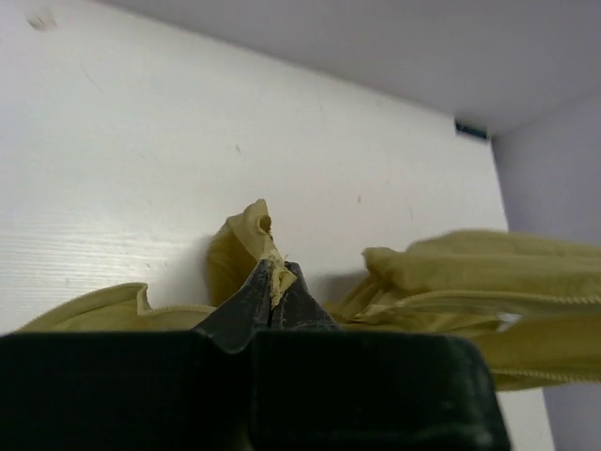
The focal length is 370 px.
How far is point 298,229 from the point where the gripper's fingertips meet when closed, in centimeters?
36.6

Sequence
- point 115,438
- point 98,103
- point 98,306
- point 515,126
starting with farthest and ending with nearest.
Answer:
point 515,126
point 98,103
point 98,306
point 115,438

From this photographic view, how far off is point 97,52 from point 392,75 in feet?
1.481

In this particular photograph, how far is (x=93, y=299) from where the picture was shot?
37.2 cm

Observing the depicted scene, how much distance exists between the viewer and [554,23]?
1.766 ft

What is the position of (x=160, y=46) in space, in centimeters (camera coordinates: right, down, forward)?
(-17.7, -24.2, 48.4)

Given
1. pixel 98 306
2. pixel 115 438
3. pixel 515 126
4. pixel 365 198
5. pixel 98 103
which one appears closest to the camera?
pixel 115 438

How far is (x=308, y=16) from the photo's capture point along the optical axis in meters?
0.501

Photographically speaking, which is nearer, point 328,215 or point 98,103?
point 98,103

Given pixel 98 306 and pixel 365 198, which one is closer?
pixel 98 306

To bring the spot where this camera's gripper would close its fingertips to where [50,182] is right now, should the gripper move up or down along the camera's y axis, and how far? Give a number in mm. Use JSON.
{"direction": "up", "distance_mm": 66}

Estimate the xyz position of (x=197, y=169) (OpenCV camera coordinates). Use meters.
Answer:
(-0.121, -0.075, 0.467)

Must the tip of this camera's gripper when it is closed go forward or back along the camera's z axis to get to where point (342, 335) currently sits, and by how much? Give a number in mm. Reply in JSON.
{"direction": "back", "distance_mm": 115}

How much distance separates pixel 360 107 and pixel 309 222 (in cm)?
24.6

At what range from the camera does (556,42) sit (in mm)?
576

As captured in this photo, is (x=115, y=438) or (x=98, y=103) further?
(x=98, y=103)

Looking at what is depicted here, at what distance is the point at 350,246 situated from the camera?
1.809 feet

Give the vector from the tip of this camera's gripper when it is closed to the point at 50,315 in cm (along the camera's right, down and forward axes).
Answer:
(-22.9, 6.6, 20.2)

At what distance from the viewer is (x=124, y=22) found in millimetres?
469

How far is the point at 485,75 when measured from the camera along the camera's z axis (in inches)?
25.36

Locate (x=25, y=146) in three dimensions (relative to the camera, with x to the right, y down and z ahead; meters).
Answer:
(-0.281, -0.087, 0.382)

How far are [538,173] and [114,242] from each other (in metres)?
0.817

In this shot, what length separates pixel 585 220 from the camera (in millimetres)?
692

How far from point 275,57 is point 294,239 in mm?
290

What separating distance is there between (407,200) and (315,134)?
19.9cm

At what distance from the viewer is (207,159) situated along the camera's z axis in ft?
1.563

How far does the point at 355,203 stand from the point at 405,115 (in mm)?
238
